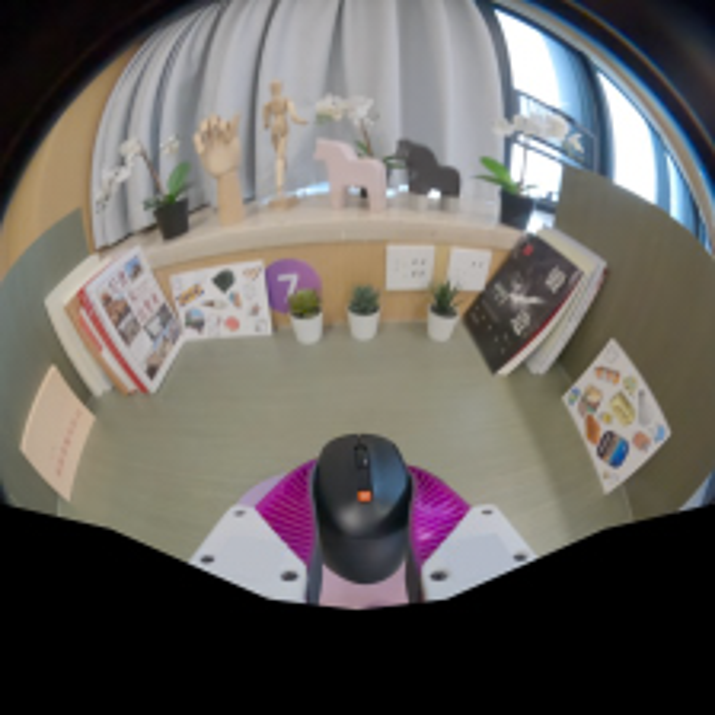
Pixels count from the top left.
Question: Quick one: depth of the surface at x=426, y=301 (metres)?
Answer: 0.546 metres or so.

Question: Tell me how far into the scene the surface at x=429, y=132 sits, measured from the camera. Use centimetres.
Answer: It's roughly 60.8 centimetres from the lens.

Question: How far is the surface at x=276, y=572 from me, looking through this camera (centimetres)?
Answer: Around 6.1 centimetres.

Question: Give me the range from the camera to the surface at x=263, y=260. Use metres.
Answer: Looks like 0.467 metres.

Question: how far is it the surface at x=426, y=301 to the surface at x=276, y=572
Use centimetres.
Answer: That's roughly 54.0 centimetres.

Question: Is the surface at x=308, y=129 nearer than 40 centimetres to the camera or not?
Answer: No.

